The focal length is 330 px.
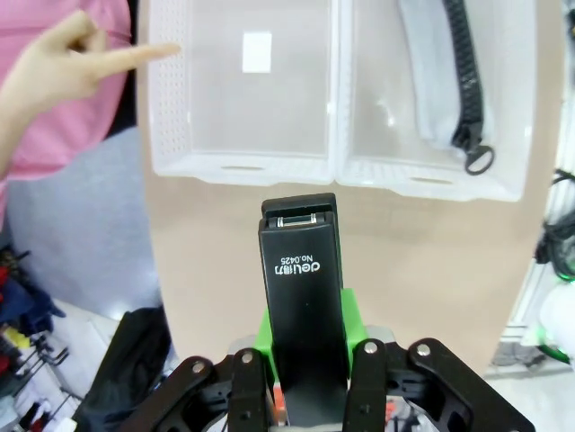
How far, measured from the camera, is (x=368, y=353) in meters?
0.10

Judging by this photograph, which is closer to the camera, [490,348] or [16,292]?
[490,348]

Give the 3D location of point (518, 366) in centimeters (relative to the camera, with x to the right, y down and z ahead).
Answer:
(145.9, 92.0, 154.3)

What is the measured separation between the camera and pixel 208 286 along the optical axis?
0.51m

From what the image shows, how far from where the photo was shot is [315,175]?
1.125ft

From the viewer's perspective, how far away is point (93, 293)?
1939mm

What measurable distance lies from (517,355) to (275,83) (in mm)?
2102

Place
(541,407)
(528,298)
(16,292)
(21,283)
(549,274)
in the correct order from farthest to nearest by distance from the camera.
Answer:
(21,283) → (16,292) → (541,407) → (528,298) → (549,274)

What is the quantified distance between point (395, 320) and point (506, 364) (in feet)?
5.86

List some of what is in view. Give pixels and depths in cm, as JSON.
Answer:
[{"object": "grey pouch", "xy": [430, 80], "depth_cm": 33.9}, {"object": "black stapler", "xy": [304, 305], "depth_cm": 11.4}]

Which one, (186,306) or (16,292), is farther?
(16,292)

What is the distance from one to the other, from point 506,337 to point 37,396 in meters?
4.51

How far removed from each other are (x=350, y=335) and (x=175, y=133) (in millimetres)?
354

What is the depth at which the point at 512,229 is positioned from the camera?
0.38 metres

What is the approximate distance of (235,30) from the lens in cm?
35.8

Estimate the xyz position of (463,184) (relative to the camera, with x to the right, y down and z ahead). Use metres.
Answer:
(0.195, -0.040, 0.326)

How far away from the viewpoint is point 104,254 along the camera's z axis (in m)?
1.76

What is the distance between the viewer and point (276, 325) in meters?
0.12
